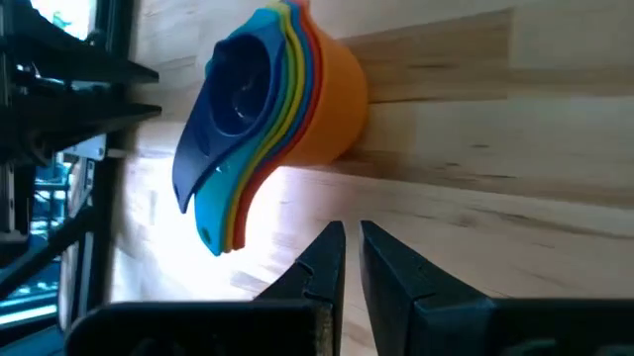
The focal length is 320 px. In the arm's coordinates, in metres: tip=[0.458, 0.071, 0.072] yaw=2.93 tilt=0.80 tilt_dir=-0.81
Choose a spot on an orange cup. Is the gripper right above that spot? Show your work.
Orange cup: at (332, 99)
Spot straight below the gripper: (438, 220)
Offset right in the image ≈ -0.034 m
Offset up in the image ≈ 0.060 m
Image right, in the arm's axes = (cos(yaw), sin(yaw)) = (cos(2.93), sin(2.93)) = (-0.978, 0.210)
Image up, in the arm's axes = (-sin(yaw), cos(yaw)) = (-0.210, -0.978)
Move = offset right × image right + offset up × image up = -0.034 × (-0.978, 0.210) + 0.060 × (-0.210, -0.978) = (0.021, -0.066) m
Goal = tip + move = (0.458, 0.071) + (0.021, -0.066) = (0.479, 0.005) m
Distance to move = √(0.021² + (-0.066)²) = 0.069 m
Lined up (within 0.02 m)? 0.069 ≥ 0.02, so no
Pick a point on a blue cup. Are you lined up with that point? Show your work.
Blue cup: at (238, 94)
Spot straight below the gripper: (438, 220)
Offset right in the image ≈ -0.085 m
Offset up in the image ≈ 0.068 m
Image right, in the arm's axes = (cos(yaw), sin(yaw)) = (cos(2.93), sin(2.93)) = (-0.978, 0.210)
Image up, in the arm's axes = (-sin(yaw), cos(yaw)) = (-0.210, -0.978)
Move = offset right × image right + offset up × image up = -0.085 × (-0.978, 0.210) + 0.068 × (-0.210, -0.978) = (0.069, -0.084) m
Goal = tip + move = (0.458, 0.071) + (0.069, -0.084) = (0.527, -0.013) m
Distance to move = √(0.069² + (-0.084)²) = 0.109 m
Lined up (within 0.02 m)? 0.109 ≥ 0.02, so no
